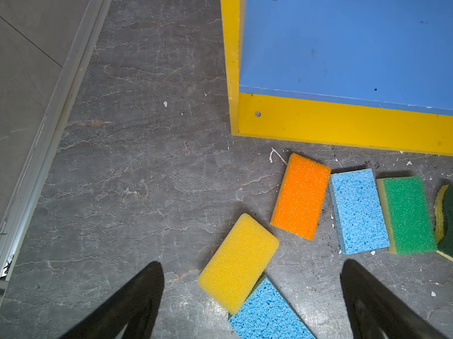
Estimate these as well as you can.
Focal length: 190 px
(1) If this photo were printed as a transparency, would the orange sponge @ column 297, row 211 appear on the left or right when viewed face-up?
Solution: right
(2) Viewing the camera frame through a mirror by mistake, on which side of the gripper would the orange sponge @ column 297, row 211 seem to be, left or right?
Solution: left
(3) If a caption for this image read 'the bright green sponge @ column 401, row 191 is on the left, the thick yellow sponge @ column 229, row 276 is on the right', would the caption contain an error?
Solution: yes
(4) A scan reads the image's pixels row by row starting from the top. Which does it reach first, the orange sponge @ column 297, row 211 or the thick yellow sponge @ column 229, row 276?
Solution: the orange sponge
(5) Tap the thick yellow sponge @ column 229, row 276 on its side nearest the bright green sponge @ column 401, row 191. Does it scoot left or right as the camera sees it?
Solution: left
